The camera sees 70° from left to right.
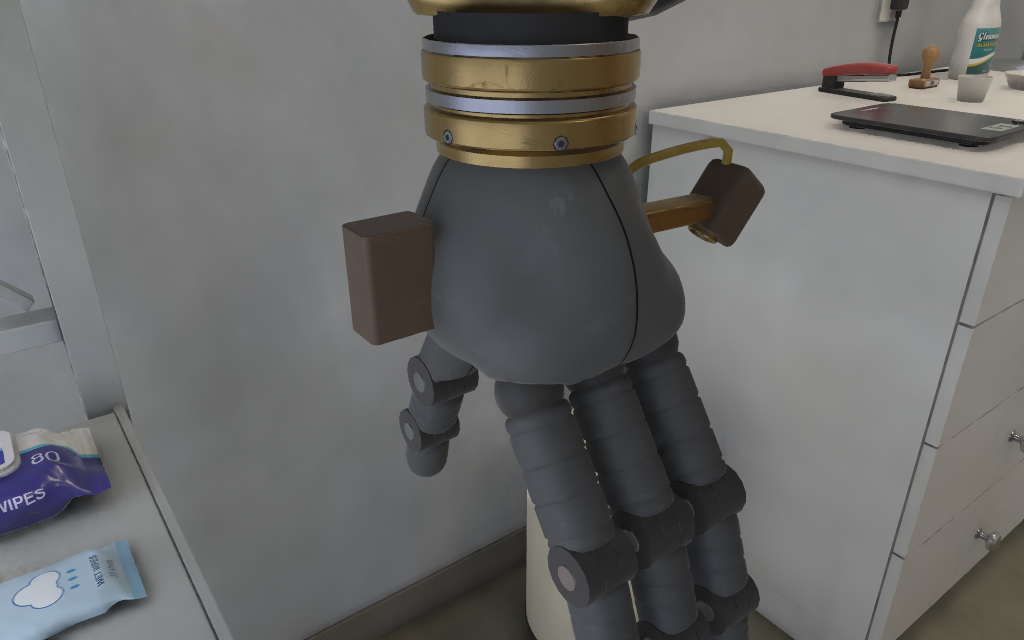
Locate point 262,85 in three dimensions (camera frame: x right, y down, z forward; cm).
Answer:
(-28.0, -26.3, 81.9)

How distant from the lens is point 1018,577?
1358 mm

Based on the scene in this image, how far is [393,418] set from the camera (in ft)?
3.60

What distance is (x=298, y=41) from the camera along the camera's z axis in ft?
2.71

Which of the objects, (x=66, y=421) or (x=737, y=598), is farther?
(x=66, y=421)

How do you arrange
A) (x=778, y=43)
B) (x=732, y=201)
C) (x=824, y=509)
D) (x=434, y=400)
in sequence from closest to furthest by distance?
1. (x=732, y=201)
2. (x=434, y=400)
3. (x=824, y=509)
4. (x=778, y=43)

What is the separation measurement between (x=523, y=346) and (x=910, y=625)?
1.27m

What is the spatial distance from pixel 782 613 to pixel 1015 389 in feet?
1.69

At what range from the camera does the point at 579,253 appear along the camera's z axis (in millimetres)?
184

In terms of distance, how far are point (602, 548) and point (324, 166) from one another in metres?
0.79

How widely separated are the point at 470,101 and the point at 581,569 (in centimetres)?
12.2

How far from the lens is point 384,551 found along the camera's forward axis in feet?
3.87

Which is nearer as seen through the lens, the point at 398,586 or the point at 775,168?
the point at 775,168

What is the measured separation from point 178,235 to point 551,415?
29.40 inches

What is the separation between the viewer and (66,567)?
0.47 m

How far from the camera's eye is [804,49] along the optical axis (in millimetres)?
1383

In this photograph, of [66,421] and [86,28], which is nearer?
[86,28]

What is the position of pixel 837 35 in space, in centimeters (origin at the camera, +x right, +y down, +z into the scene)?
(63.9, -55.8, 143.0)

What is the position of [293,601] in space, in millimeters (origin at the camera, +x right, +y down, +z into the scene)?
(-331, 426, 1103)

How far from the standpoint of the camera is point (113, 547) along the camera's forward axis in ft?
1.64

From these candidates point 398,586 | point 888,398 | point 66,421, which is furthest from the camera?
point 398,586

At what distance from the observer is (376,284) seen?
18.7cm

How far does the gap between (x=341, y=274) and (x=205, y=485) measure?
326 mm
